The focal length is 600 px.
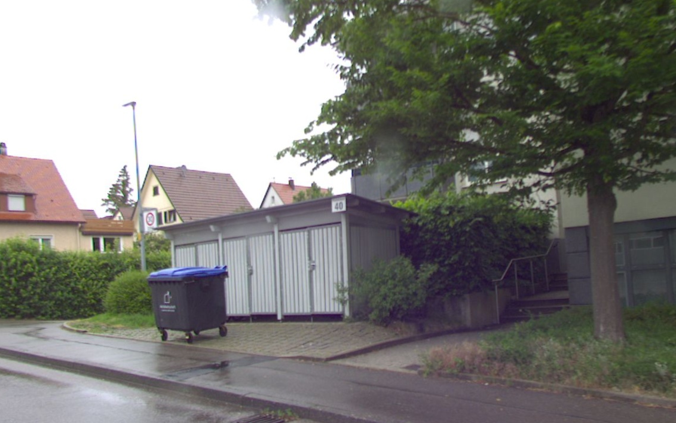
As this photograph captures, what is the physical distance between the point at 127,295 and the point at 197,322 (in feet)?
18.3

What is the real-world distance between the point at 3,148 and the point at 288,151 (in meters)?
42.4

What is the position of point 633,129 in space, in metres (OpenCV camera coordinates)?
(3.26, -0.87, 6.69)

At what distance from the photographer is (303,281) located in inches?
454

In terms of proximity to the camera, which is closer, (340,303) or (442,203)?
(340,303)

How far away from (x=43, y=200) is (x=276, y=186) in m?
26.5

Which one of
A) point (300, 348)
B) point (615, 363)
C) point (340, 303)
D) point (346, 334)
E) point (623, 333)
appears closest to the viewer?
point (615, 363)

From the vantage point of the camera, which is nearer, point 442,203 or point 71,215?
point 442,203

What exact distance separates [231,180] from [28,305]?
40.8 metres

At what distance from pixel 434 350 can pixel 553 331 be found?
67.9 inches

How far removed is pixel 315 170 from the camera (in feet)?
30.1

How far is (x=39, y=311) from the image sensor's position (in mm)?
19733

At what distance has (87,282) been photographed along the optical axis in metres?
20.8

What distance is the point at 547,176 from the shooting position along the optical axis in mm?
7527

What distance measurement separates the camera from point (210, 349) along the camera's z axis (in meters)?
9.86

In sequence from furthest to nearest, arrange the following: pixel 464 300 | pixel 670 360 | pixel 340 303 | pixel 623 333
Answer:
1. pixel 464 300
2. pixel 340 303
3. pixel 623 333
4. pixel 670 360

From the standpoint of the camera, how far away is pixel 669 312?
9368 mm

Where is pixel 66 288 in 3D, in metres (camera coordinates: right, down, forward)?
(-9.38, 2.58, 20.37)

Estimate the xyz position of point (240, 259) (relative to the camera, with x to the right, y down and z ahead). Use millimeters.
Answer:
(-2078, 1005, 12663)

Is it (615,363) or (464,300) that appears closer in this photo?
(615,363)

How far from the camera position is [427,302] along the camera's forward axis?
10266 mm

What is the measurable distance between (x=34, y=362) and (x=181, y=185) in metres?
45.7

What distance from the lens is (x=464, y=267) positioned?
464 inches
